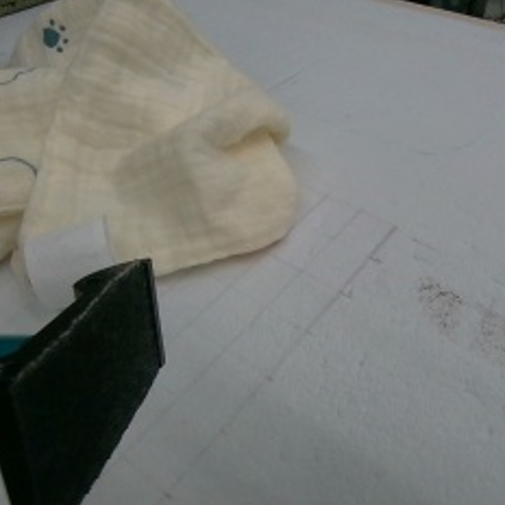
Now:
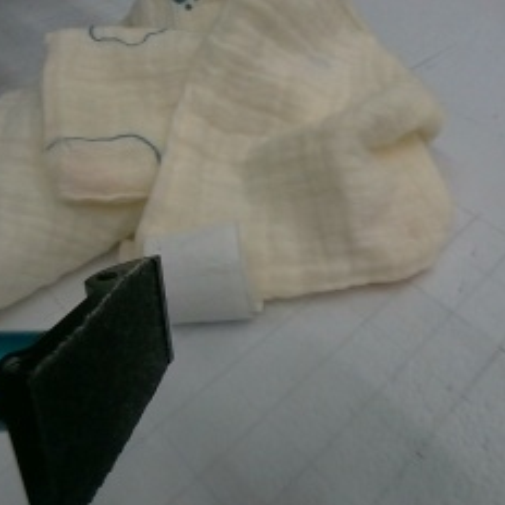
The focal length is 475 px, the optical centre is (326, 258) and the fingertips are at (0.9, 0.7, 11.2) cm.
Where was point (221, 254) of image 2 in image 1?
[92, 242]
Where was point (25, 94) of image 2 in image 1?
out of view
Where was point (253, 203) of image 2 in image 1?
[125, 203]
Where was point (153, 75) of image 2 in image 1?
[26, 106]
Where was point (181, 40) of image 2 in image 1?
[48, 76]
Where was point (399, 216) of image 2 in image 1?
[250, 199]
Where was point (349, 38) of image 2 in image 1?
[201, 62]
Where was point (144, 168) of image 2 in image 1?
[25, 184]
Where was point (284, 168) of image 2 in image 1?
[145, 171]
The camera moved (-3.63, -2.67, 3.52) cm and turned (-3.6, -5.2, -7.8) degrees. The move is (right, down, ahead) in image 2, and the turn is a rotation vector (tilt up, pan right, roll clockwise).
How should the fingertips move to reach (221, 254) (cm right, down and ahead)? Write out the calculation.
Same point in image 1: (92, 242)
Lens distortion: small
With the camera's turn undone = (92, 242) rotated by (3.6, 5.2, 7.8) degrees = (148, 186)
Shift in x = 148 - 221 = -73 px
Pixels from centre = 148 - 326 = -178 px
Depth = (focal length * move right - pixels from centre * move ahead) / shift = (475 * (-3.63) - (-178) * 3.52) / (-73) = (-1724.25 - (-626.56)) / (-73) = -1097.69 / (-73) = 15.0 cm
Right of the camera = (x - centre x) * depth / focal length = (221 - 326) * 15.0 / 475 = -3.3 cm
Down from the camera = (y - centre y) * depth / focal length = (254 - 258) * 15.0 / 475 = -0.1 cm
From the fingertips = (right, down, depth) - fingertips = (-3.3, -0.1, 15.0) - (0.9, 0.7, 11.2) = (-4.2, -0.8, 3.8) cm
If I closed now, would that point be between the fingertips? no
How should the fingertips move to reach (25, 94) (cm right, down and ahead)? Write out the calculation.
Same point in image 1: out of view, so can't triangulate
Depth: about 17.2 cm
Right of the camera = (x - centre x) * depth / focal length = (25 - 326) * 17.2 / 475 = -10.9 cm
Down from the camera = (y - centre y) * depth / focal length = (94 - 258) * 17.2 / 475 = -5.9 cm
From the fingertips = (right, down, depth) - fingertips = (-10.9, -5.9, 17.2) - (0.9, 0.7, 11.2) = (-11.8, -6.6, 6.0) cm
If I closed now, would that point be between the fingertips? no
